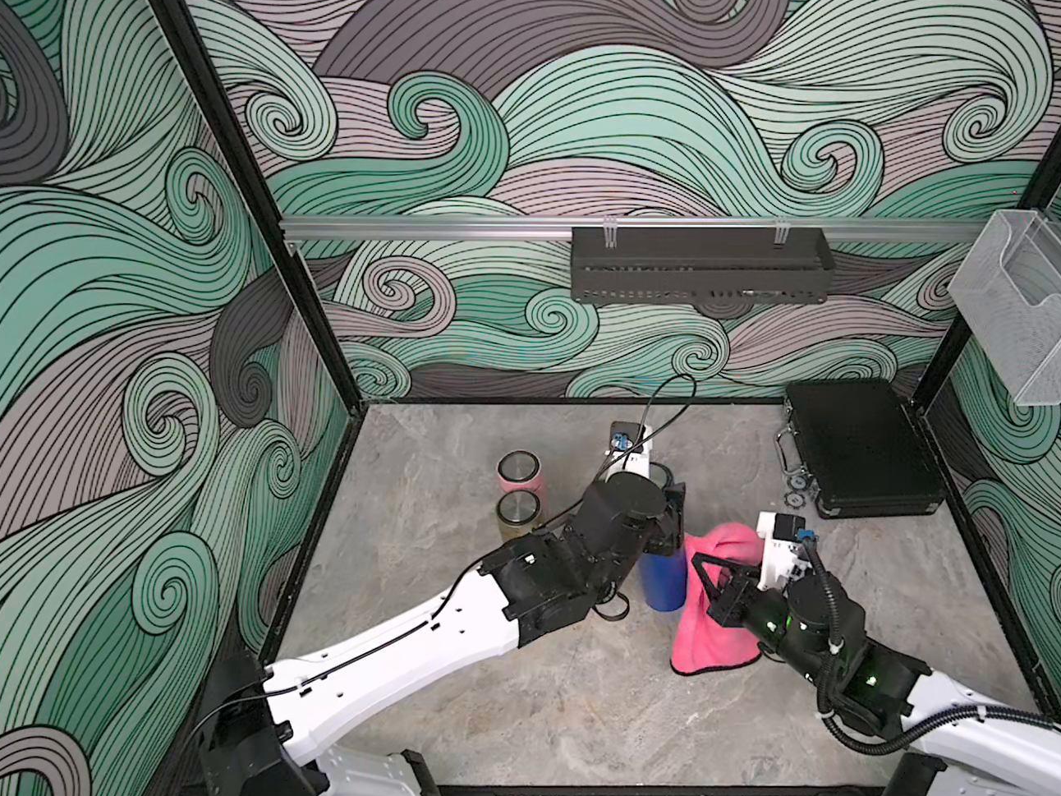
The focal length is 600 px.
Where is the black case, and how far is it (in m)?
(858, 469), 1.070 m
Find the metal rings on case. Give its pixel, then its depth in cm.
(792, 456), 114.8 cm
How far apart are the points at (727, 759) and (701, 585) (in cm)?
25.9
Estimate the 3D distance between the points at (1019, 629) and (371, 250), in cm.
124.7
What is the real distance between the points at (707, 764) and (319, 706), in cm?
56.3
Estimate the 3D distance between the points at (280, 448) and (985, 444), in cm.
124.4
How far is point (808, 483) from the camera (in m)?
1.073
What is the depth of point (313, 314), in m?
1.086
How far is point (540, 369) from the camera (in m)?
1.229
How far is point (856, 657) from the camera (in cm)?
60.7
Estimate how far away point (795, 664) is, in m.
0.631
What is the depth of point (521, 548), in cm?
52.4
